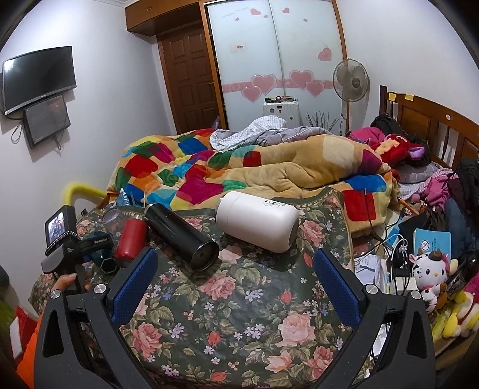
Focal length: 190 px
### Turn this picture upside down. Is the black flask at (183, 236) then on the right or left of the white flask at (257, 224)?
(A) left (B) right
(B)

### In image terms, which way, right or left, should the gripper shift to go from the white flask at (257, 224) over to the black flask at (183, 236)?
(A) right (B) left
(B)

